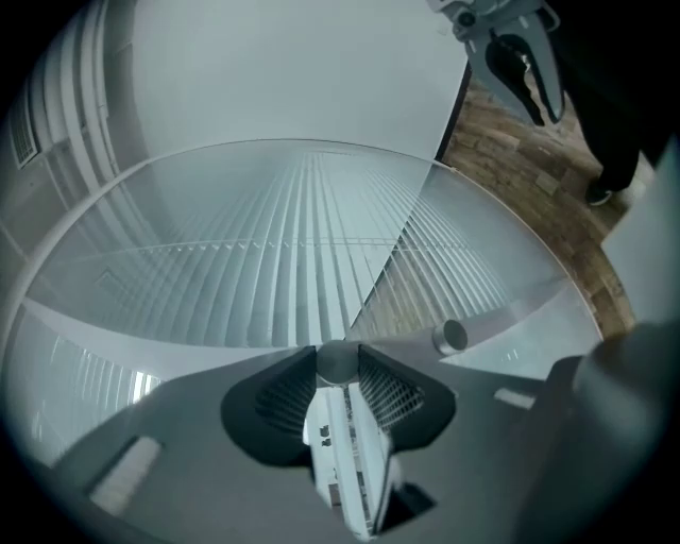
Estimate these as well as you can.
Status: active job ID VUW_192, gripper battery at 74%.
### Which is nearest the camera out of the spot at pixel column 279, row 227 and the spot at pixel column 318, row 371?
The spot at pixel column 318, row 371.

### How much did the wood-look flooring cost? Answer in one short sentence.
The photo can't tell me what the flooring cost.

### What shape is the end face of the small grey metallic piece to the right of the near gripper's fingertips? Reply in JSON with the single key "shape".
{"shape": "round"}

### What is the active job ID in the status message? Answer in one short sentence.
The active job ID is VUW_192.

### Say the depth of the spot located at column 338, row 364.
0.099 metres.

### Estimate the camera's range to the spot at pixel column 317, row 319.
0.163 metres.

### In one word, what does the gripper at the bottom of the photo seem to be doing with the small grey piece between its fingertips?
Grasping

